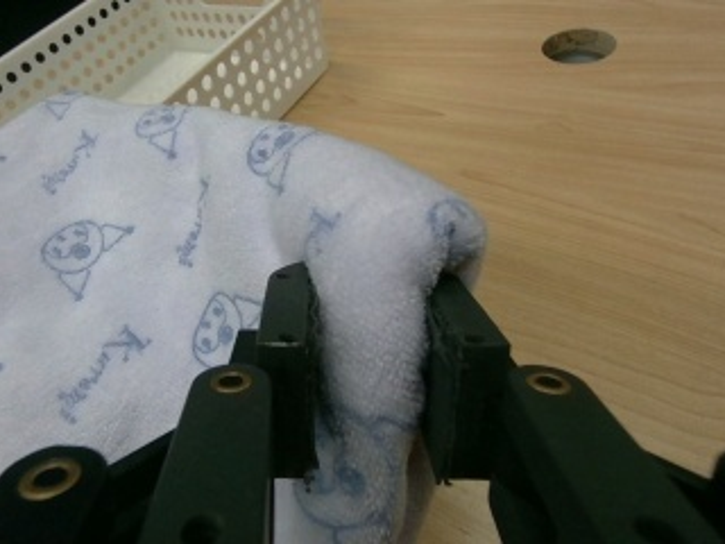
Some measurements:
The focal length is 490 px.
[request] I want to know how far point (261, 245) is from point (211, 388). Use inches. Roughly is fine. Reply in plain English.
[reply] Roughly 2 inches in a straight line.
[request] Okay, the towel near (381, 295) versus point (553, 216): which one's closer to the camera? Reply in plain English.
[reply] The towel near (381, 295), by the look of it.
[request] For this image, determine the depth of point (363, 236). Use inches. Roughly is fine. Reply in plain English.
[reply] I'd say 4 inches.
[request] What depth does the camera see point (254, 311) at? Use inches. Roughly is fine. Reply in plain English.
[reply] It's 4 inches away.
[request] Say whether point (388, 341) is located less than 4 inches from the camera that shot this.
[reply] Yep.
[request] Point (261, 245) nearer to the lens than point (75, 134)?
[reply] Yep.
[request] is point (211, 388) closer than 1 inch to the camera
[reply] Nope.
